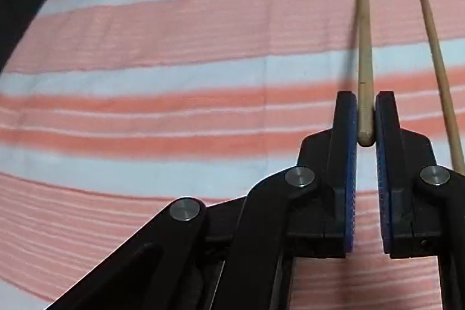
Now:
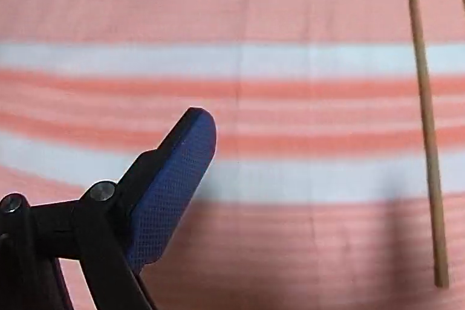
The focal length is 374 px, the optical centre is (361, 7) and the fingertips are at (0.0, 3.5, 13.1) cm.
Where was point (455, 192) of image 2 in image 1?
out of view
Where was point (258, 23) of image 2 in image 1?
[281, 38]
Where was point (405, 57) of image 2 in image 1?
[422, 55]
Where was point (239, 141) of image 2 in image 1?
[266, 141]
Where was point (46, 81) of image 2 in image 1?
[81, 104]
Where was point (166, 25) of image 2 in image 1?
[195, 47]
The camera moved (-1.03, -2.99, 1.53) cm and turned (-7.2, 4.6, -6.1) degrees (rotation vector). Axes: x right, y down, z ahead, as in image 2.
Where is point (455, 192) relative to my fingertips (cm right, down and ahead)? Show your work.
Same point in image 1: out of view, so can't triangulate
Depth ≈ 18.6 cm
Right of the camera ≈ 5.2 cm
Down from the camera ≈ 10.3 cm
Offset = (right, down, depth) − fingertips = (5.2, 10.3, 18.6) − (0.0, 3.5, 13.1) = (5.2, 6.8, 5.5) cm
Would closing now pinch that exact spot? no
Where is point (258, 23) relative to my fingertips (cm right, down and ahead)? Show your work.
Same point in image 1: (281, 38)
Lens distortion: small
Corrected for the turn = (281, 38) rotated by (7.2, -4.6, 6.1) degrees = (249, -19)
Parallax in y = -19 − 23 = -42 px
Pixels from centre = -19 − 7 = -26 px
Depth = (focal length × move down − pixels from centre × move ahead) / parallax = (374 × (-2.99) − (-26) × 1.53) / (-42) = (-1118.26 − (-39.78)) / (-42) = -1078.48 / (-42) = 25.7 cm
Right of the camera ≈ -7.3 cm
Down from the camera ≈ 1.1 cm
Offset = (right, down, depth) − fingertips = (-7.3, 1.1, 25.7) − (0.0, 3.5, 13.1) = (-7.3, -2.4, 12.6) cm
Would closing now pinch that exact spot? no
